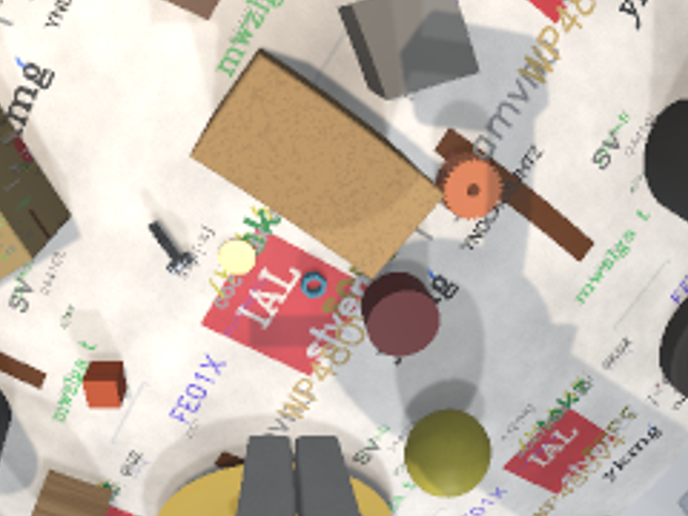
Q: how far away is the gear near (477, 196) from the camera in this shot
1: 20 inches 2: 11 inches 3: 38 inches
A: 2: 11 inches
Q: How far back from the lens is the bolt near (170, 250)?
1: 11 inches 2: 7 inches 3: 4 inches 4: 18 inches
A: 1: 11 inches
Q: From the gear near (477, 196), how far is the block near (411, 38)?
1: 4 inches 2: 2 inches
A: 1: 4 inches
